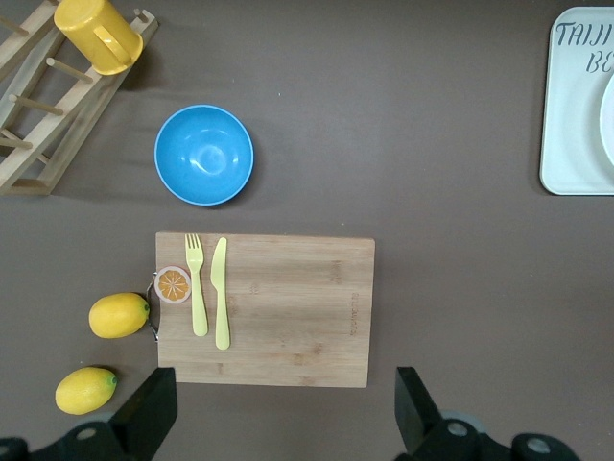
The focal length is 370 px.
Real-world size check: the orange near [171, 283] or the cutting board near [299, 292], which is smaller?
orange

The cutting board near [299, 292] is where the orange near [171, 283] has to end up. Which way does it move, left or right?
right

